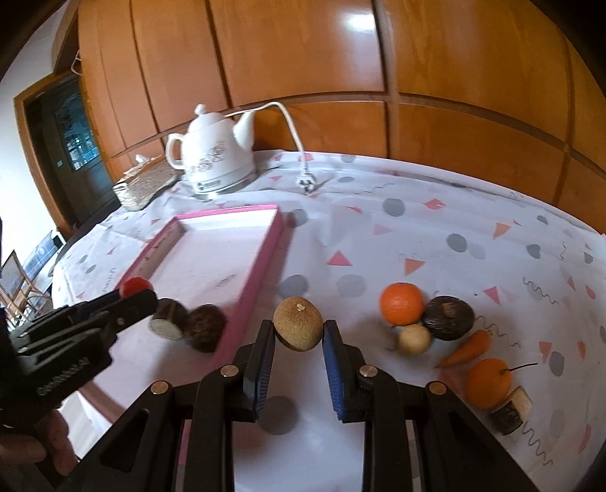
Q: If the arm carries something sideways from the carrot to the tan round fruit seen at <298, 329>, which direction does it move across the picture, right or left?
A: Left.
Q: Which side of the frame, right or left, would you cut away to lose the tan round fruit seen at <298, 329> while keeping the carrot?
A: Left.
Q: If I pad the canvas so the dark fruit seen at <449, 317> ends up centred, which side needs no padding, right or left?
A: Left.
